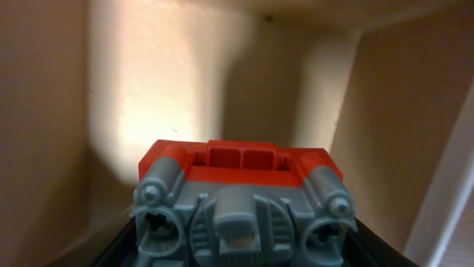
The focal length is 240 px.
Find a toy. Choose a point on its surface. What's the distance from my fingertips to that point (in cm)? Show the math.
Where the fingertips would meet: pixel (234, 220), depth ≈ 9.5 cm
Toy: pixel (244, 203), depth ≈ 6.3 cm
Forward = object depth - fingertip depth = 6.3 - 9.5 = -3.2 cm
Right of the fingertips ≈ 0.3 cm
Down from the fingertips ≈ -1.6 cm
Distance = sqrt(forward^2 + right^2 + down^2) = sqrt((-3.2)^2 + 0.3^2 + (-1.6)^2) = 3.6 cm
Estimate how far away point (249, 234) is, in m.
0.062
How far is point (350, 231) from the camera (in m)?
0.069
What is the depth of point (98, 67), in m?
0.165
